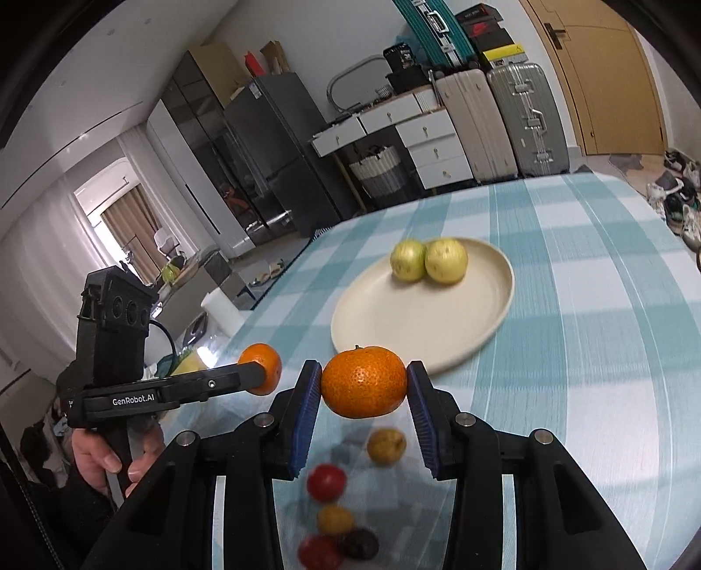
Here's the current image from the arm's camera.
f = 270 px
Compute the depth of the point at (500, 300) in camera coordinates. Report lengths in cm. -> approx. 25.4 cm
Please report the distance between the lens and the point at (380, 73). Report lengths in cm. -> approx. 158.9 cm
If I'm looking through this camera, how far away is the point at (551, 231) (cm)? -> approx. 30.5 cm
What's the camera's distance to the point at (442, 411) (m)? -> approx. 0.084 m
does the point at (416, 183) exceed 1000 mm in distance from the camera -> yep
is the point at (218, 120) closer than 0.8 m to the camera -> nope
